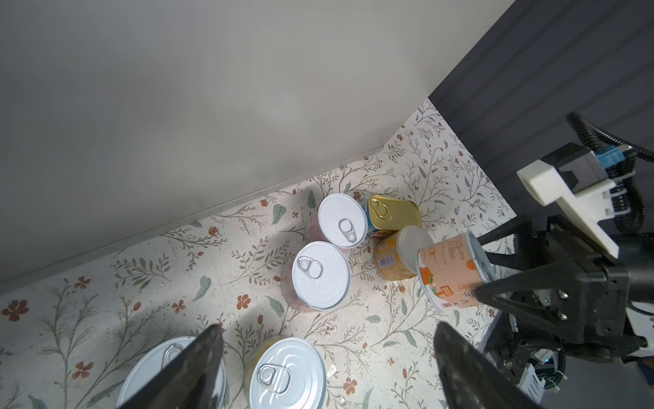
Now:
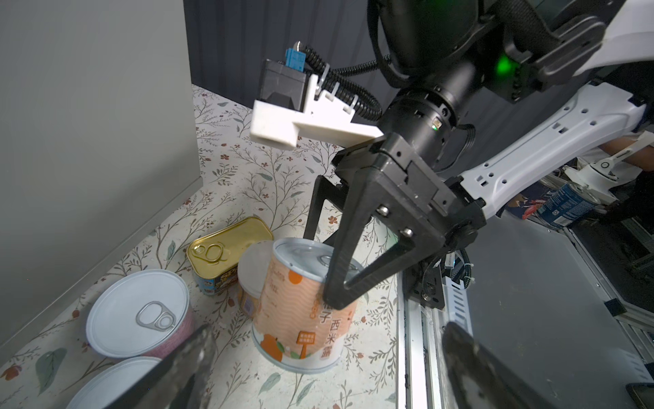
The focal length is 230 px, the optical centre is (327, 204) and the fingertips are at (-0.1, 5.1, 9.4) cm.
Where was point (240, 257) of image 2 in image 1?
[403, 228]
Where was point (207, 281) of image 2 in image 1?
[370, 227]
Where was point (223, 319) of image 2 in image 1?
[361, 256]
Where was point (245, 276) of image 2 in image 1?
[403, 244]
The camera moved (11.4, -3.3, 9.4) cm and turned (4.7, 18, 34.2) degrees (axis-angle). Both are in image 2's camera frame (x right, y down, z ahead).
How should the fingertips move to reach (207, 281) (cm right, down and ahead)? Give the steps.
Same point in image 1: (370, 227)
Lens distortion: small
Without the rotation = (370, 227) rotated by (-4.7, -18, -34.2) degrees = (312, 238)
Disparity in x = 312 − 207 = 105 px
Pixels from centre = 312 − 327 = -15 px
Depth = (focal length × move right − pixels from centre × move ahead) / disparity = (230 × 11.4 − (-15) × 9.4) / 105 = (2622 − (-141)) / 105 = 2763 / 105 = 26.3 cm
Right of the camera ≈ -13.7 cm
Down from the camera ≈ 8.2 cm
From the fingertips = (right, down, depth) − fingertips = (-13.7, 8.2, 26.3) − (-0.1, 5.1, 9.4) = (-13.6, 3.1, 16.9) cm
Between the fingers? no
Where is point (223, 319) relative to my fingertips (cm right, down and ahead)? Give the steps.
Same point in image 1: (361, 256)
Lens distortion: small
Without the rotation = (361, 256) rotated by (-4.7, -18, -34.2) degrees = (321, 267)
Disparity in x = 321 − 223 = 98 px
Pixels from centre = 321 − 327 = -6 px
Depth = (focal length × move right − pixels from centre × move ahead) / disparity = (230 × 11.4 − (-6) × 9.4) / 98 = (2622 − (-56.4)) / 98 = 2678.4 / 98 = 27.3 cm
Right of the camera ≈ -12.3 cm
Down from the camera ≈ 12.8 cm
From the fingertips = (right, down, depth) − fingertips = (-12.3, 12.8, 27.3) − (-0.1, 5.1, 9.4) = (-12.2, 7.7, 17.9) cm
Between the fingers? no
